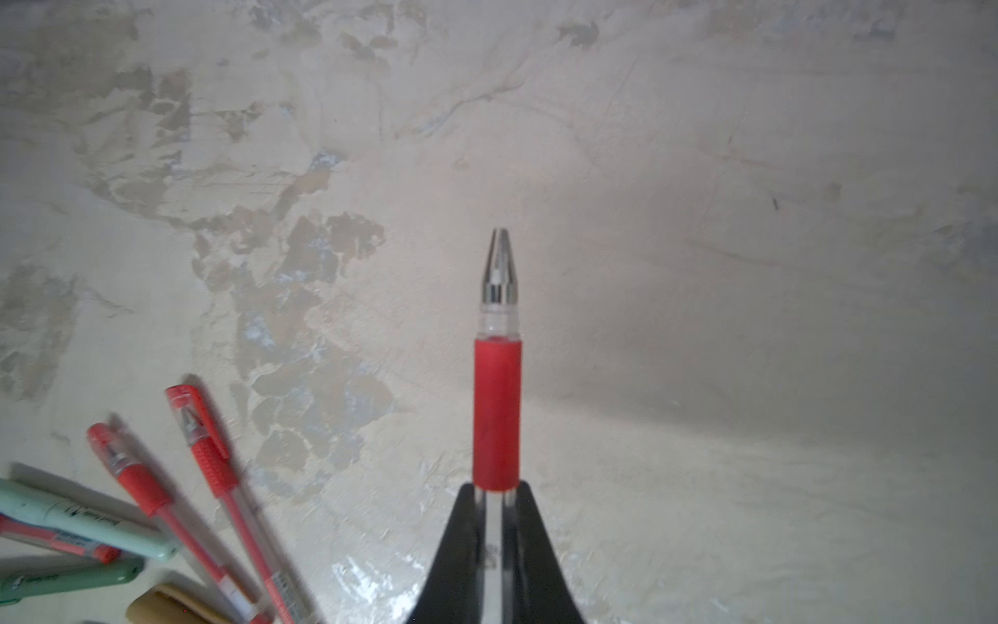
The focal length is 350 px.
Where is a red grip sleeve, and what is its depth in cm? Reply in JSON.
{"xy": [216, 469], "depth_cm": 18.4}
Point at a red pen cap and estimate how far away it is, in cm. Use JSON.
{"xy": [126, 469], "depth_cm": 19.3}
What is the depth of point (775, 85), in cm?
17.1
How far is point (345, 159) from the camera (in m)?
0.210
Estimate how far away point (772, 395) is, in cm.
14.9
